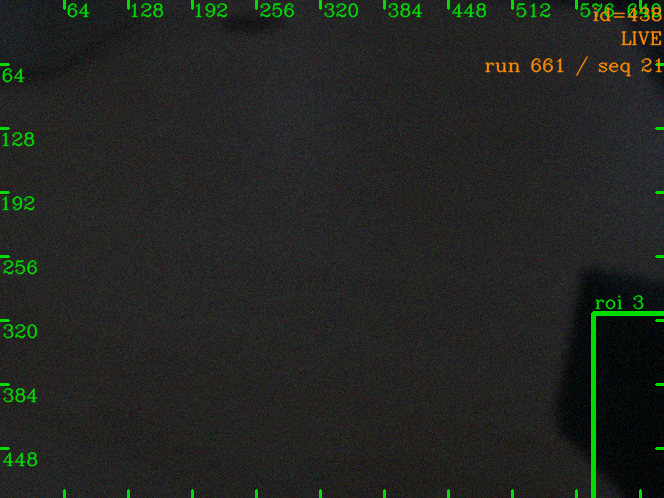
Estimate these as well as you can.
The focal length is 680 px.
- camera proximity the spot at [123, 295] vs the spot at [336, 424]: the spot at [336, 424]
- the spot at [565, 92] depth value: 49.1cm
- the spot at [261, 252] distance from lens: 30.8cm
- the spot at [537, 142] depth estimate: 42.0cm
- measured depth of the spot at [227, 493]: 19.7cm
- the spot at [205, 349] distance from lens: 24.9cm
